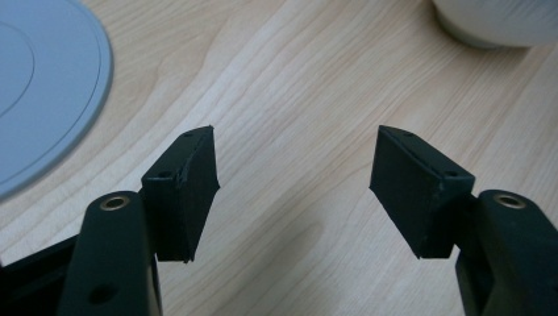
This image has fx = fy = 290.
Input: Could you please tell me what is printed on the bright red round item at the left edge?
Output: The round item at the left edge is actually blue-grey rather than red, and no print can be seen on it.
Input: Point <29, 227> and point <486, 128>: how much farther off is the second one? Reply in plain English.
Output: Around 4.5 cm, I think.
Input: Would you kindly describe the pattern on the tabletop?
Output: The tabletop has a light wood-grain pattern with fine streaks running diagonally.
Input: depth of the plate near <40, 86>
Reply in plain English.
Output: Depth: 15.2 cm.
Input: What's the depth to the bowl near <494, 23>? Reply in plain English.
Output: Looks like 16.1 cm.
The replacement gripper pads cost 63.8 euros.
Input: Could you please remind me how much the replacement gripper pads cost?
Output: The replacement gripper pads cost 63.8 euros.
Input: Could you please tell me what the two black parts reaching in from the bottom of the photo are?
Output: Gripper fingers
